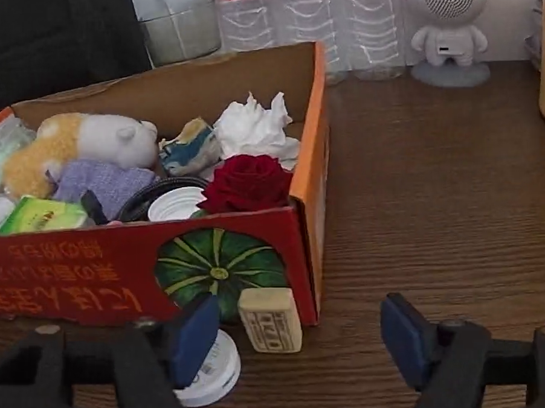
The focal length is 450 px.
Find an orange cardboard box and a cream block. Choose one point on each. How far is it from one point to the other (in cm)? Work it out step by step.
Orange cardboard box: at (106, 286), depth ≈ 19.7 cm
Cream block: at (270, 322), depth ≈ 18.1 cm
Gap across the image ≈ 8.0 cm
Depth gap = 19.7 - 18.1 = 1.6 cm
Total distance = √(gap across the image² + depth gap²) = √(8.0² + 1.6²) = 8.2 cm
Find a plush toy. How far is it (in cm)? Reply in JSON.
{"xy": [87, 140], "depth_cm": 33.7}
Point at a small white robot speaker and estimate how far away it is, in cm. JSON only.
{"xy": [447, 20], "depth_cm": 38.5}
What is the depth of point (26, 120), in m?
0.402
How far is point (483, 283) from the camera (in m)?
0.206
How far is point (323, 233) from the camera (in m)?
0.258
